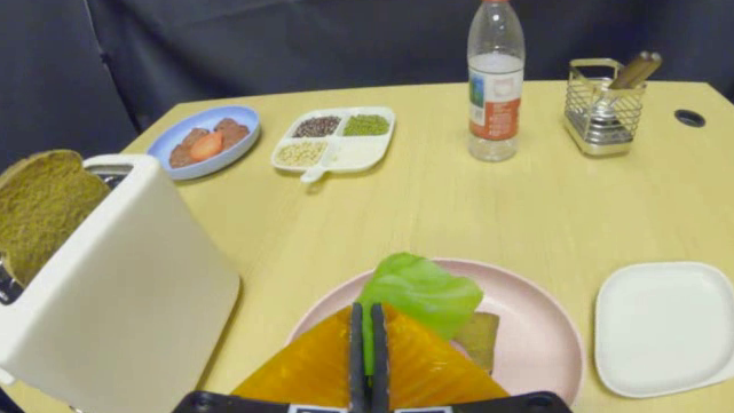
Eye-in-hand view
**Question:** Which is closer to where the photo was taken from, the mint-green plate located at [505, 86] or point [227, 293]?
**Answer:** no mint-green plate in view

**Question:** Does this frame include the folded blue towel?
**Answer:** no

**Question:** What distance is point [504, 309] from the camera at in cm?
**Answer:** 26.3 cm

**Question:** Can you estimate how far point [419, 56] is from point [602, 158] in cm?
**Answer:** 46.0 cm

**Question:** Point to a pink plate, then give the depth in cm.
**Answer:** [544, 331], 23.5 cm

